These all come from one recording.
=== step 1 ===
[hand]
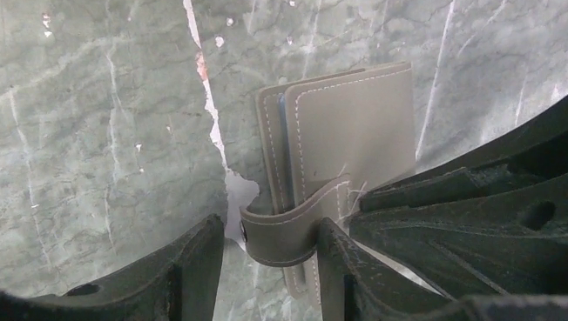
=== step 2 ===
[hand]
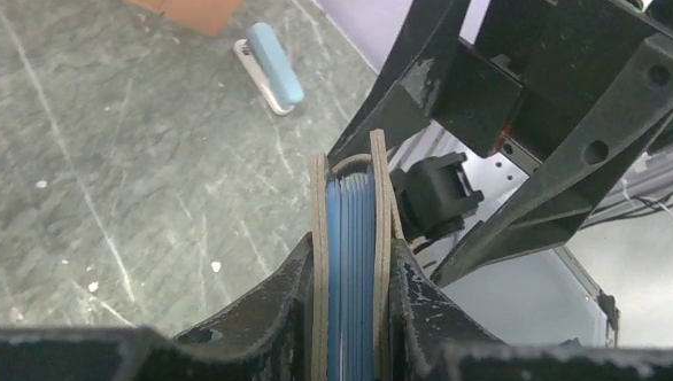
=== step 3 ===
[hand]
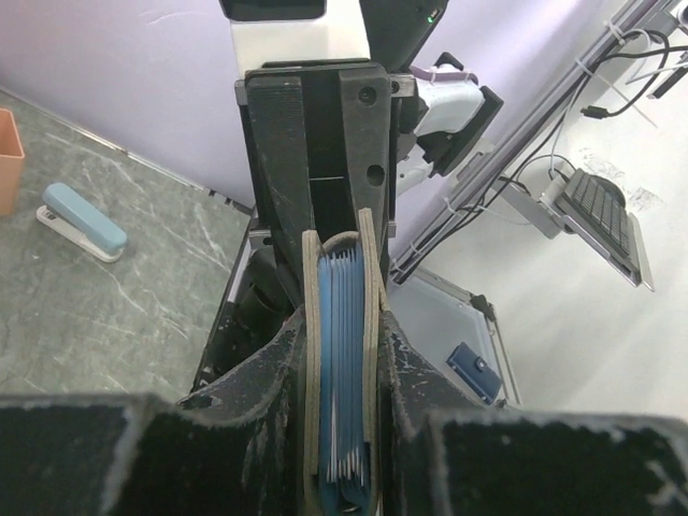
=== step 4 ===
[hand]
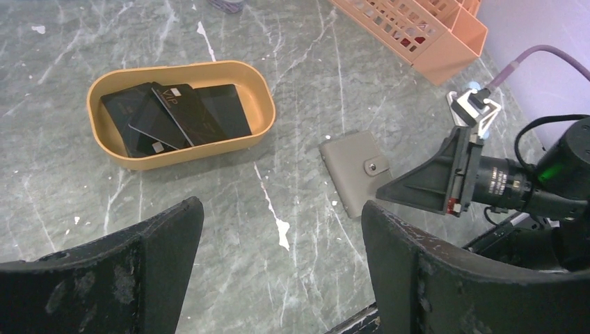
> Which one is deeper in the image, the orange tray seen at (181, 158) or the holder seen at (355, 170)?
the holder
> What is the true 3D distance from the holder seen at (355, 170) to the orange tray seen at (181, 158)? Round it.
around 22 cm
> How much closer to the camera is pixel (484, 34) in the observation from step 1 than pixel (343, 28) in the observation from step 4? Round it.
30 cm
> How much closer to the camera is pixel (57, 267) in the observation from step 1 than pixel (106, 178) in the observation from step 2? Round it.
32 cm
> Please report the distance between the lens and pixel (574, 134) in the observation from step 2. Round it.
around 18 cm
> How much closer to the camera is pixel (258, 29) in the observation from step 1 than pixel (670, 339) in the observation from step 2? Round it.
92 cm
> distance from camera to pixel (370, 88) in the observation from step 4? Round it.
around 49 cm
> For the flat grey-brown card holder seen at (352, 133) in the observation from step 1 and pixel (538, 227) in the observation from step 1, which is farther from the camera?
the flat grey-brown card holder seen at (352, 133) in the observation from step 1
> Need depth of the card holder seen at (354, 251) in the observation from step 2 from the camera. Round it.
around 12 cm
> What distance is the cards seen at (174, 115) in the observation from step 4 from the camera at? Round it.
around 32 cm
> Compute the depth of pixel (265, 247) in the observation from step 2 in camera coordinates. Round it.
around 53 cm
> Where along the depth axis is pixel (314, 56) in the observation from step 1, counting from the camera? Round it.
around 17 cm
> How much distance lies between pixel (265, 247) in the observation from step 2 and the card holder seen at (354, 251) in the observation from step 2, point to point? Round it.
around 42 cm
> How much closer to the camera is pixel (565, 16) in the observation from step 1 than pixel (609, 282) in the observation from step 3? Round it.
95 cm
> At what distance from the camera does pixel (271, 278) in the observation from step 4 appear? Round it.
around 34 cm
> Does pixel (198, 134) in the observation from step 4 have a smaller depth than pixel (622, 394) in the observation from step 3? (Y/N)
Y
